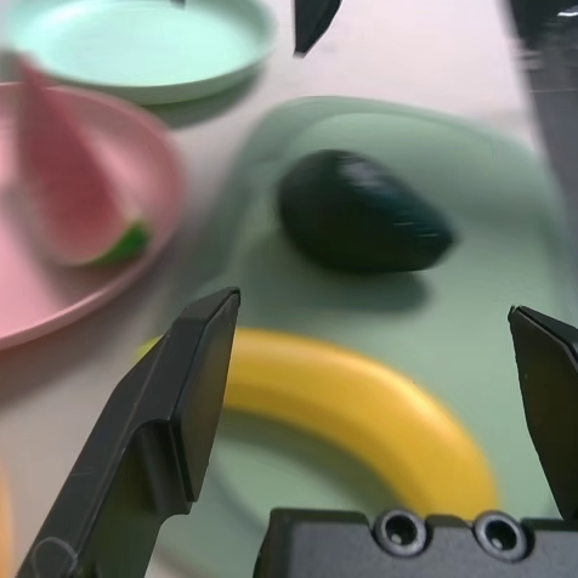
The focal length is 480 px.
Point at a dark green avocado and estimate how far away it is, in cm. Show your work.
Pixel: (347, 213)
Endpoints: (292, 168), (417, 270)
Size in pixels = sqrt((417 - 292)^2 + (270 - 168)^2) = 161 px
Physical size: about 8.1 cm
Depth = focal length * physical size / size in pixels = 480 * 8.1 / 161 = 24.1 cm
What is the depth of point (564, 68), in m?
2.281
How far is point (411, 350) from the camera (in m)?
0.239
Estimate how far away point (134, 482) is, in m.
0.075
